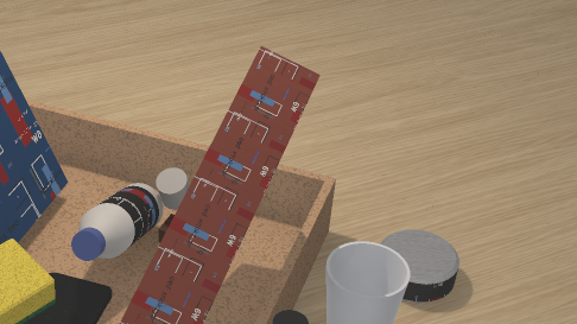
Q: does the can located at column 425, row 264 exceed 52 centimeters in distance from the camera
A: Yes
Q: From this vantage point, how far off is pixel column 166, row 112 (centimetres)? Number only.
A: 132.4
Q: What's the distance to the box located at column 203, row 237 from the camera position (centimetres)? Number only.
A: 78.7
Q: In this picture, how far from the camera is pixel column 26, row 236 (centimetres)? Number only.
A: 110.3
